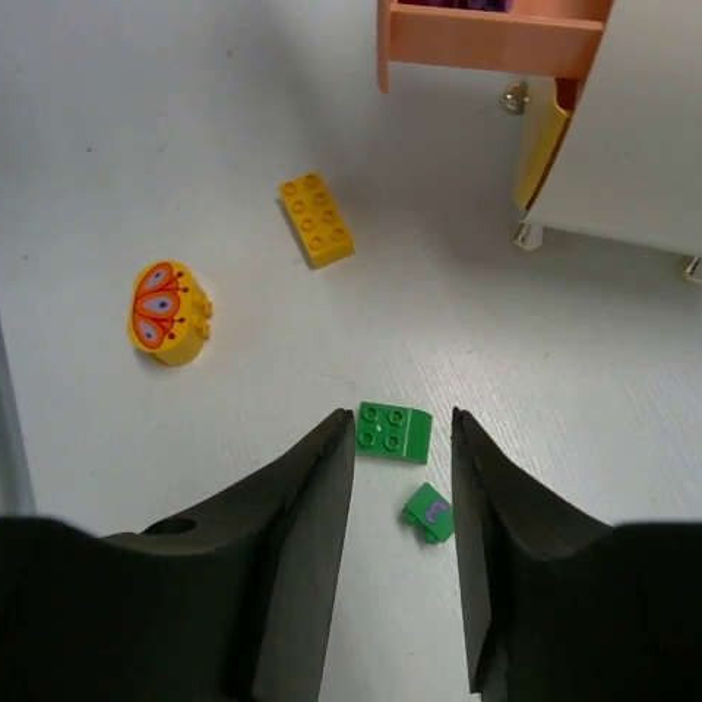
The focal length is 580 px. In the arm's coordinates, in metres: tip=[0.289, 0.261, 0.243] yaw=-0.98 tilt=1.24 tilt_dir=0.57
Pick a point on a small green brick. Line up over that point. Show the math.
Small green brick: at (391, 432)
Going straight down, the gripper lands at: (392, 510)
Error right in the image ≈ -0.002 m
Error up in the image ≈ 0.045 m
Image right, in the arm's axes = (cos(yaw), sin(yaw)) = (cos(-0.98), sin(-0.98)) = (0.557, -0.830)
Image up, in the arm's axes = (-sin(yaw), cos(yaw)) = (0.830, 0.557)
Move = error right × image right + error up × image up = -0.002 × (0.557, -0.830) + 0.045 × (0.830, 0.557) = (0.036, 0.027) m
New position = tip + move = (0.289, 0.261) + (0.036, 0.027) = (0.325, 0.288) m
Length of the move = √(0.036² + 0.027²) = 0.045 m
Already lined up (within 0.02 m)? 0.045 ≥ 0.02, so no
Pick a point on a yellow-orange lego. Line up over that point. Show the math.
Yellow-orange lego: at (326, 240)
Going straight down, the gripper lands at: (392, 510)
Error right in the image ≈ -0.051 m
Error up in the image ≈ 0.177 m
Image right, in the arm's axes = (cos(yaw), sin(yaw)) = (cos(-0.98), sin(-0.98)) = (0.557, -0.830)
Image up, in the arm's axes = (-sin(yaw), cos(yaw)) = (0.830, 0.557)
Move = error right × image right + error up × image up = -0.051 × (0.557, -0.830) + 0.177 × (0.830, 0.557) = (0.119, 0.141) m
New position = tip + move = (0.289, 0.261) + (0.119, 0.141) = (0.408, 0.402) m
Length of the move = √(0.119² + 0.141²) = 0.185 m
Already lined up (within 0.02 m)? 0.185 ≥ 0.02, so no
